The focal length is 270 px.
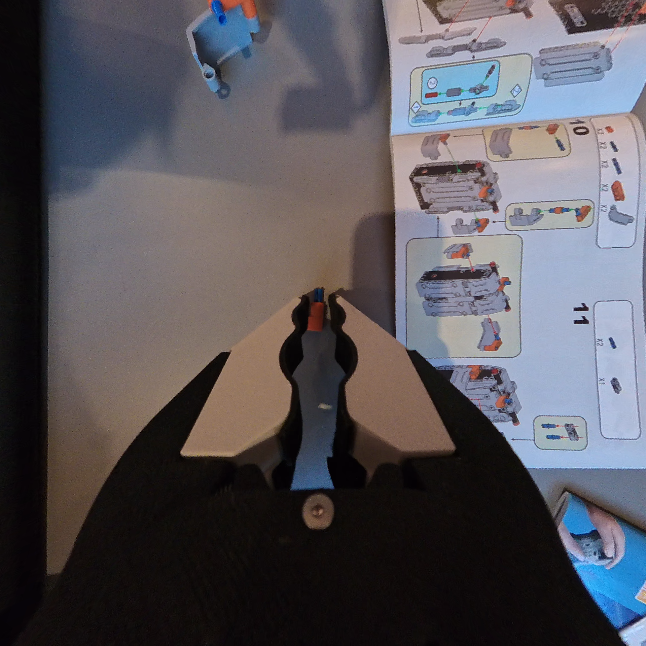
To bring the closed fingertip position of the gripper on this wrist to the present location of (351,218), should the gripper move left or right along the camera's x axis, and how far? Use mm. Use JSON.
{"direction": "right", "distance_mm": 18}

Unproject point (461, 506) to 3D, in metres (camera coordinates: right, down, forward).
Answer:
(0.028, 0.037, 0.054)

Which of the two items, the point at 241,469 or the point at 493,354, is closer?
the point at 241,469

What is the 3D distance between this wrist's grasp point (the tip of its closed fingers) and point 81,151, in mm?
183

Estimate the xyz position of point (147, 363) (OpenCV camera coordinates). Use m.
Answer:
(-0.108, 0.025, 0.167)

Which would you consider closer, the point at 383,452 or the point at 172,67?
the point at 383,452

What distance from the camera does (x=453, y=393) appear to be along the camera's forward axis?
0.079 m

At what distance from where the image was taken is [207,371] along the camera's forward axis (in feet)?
0.286

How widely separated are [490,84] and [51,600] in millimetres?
232

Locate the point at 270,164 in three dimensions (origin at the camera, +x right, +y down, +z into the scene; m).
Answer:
(-0.032, -0.095, 0.163)

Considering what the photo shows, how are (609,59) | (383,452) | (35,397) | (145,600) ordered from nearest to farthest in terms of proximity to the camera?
(145,600)
(383,452)
(609,59)
(35,397)

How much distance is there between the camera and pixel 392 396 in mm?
78

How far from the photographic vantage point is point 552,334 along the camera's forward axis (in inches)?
5.66

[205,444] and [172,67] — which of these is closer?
[205,444]

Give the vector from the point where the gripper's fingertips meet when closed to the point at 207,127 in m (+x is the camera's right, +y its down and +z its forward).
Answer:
(-0.070, -0.107, 0.014)

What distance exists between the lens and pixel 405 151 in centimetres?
14.8

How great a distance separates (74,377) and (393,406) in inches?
7.90

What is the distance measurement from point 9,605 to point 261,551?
23.5 cm

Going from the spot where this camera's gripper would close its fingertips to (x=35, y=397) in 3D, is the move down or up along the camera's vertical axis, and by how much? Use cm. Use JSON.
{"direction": "down", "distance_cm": 5.9}

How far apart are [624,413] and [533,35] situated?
196 millimetres

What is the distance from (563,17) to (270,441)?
23.1 cm

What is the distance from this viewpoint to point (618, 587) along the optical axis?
13.4 cm

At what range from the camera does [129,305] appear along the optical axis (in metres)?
0.169

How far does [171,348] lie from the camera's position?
16.6cm

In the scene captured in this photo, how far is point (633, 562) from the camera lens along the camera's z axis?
0.439 feet

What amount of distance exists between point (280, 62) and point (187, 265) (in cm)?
13.5

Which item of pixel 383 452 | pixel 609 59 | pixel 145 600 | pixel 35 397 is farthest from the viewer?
pixel 35 397
